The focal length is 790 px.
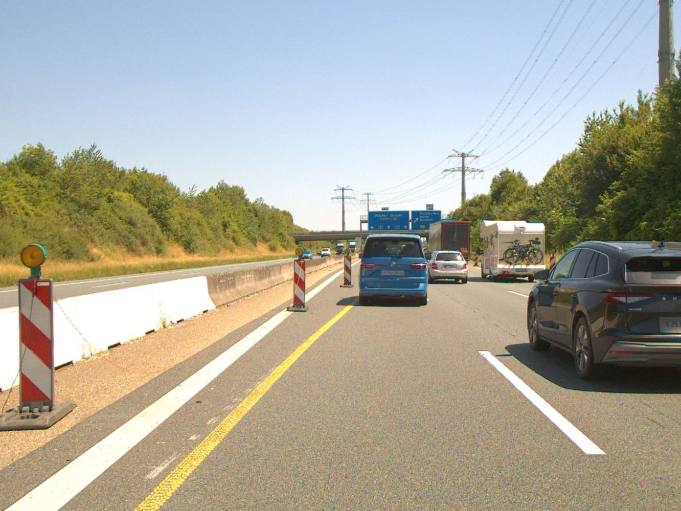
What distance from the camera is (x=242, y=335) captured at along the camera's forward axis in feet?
44.9

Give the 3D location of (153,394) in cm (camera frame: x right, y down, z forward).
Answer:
(-192, 136, 835)

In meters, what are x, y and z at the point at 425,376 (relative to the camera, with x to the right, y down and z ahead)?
(1.01, 1.37, 9.31)

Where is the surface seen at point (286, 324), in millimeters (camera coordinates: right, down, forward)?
(-1053, 1298, 15787)

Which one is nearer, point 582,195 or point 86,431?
point 86,431

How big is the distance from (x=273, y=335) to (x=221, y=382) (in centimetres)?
486

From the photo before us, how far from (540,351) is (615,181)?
50.9 metres

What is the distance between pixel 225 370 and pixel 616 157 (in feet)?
188

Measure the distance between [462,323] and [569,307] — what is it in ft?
19.2

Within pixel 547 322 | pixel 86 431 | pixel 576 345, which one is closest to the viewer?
pixel 86 431

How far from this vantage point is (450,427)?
22.0 feet

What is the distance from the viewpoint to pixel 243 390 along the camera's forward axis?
8482 mm

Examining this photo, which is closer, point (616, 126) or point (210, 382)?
point (210, 382)

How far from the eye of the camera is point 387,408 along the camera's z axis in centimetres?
752

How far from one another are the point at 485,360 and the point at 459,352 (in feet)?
2.60

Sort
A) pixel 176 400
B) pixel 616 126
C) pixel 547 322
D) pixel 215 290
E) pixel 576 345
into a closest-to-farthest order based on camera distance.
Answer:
pixel 176 400 < pixel 576 345 < pixel 547 322 < pixel 215 290 < pixel 616 126

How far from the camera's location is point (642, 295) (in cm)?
829

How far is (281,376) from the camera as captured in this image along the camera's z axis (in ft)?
30.9

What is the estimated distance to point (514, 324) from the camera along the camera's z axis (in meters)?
15.9

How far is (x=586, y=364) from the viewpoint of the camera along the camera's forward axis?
9208mm

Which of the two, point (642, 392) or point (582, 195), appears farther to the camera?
point (582, 195)

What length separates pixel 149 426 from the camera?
22.5 feet

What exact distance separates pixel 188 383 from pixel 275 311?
9.91 metres
